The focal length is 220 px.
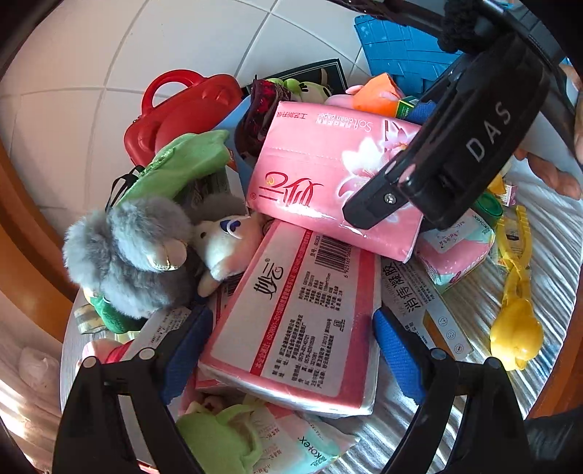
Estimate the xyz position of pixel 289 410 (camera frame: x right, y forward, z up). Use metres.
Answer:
(0.000, 0.112, -0.101)

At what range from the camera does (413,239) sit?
11.2 cm

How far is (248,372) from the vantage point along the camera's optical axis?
8.1cm

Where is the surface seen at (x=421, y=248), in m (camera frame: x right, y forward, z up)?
(0.108, 0.162, -0.001)

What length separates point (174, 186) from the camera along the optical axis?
15.1cm

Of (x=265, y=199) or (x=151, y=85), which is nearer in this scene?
(x=265, y=199)

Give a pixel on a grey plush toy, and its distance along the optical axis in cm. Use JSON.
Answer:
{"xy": [130, 255], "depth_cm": 10.0}

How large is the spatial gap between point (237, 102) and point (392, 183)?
1.496ft

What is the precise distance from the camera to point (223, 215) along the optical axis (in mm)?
173

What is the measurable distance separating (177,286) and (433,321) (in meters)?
0.182

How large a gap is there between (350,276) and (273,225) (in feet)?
0.188

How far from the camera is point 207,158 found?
17.9 centimetres

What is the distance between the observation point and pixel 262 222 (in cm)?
15.4

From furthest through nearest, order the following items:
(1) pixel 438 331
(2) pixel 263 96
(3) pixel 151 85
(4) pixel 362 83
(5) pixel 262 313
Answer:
1. (4) pixel 362 83
2. (3) pixel 151 85
3. (2) pixel 263 96
4. (1) pixel 438 331
5. (5) pixel 262 313

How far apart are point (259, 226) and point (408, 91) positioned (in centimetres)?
54.6

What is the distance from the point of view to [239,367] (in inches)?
3.23

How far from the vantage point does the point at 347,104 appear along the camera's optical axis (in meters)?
0.348

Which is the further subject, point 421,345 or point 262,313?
point 262,313
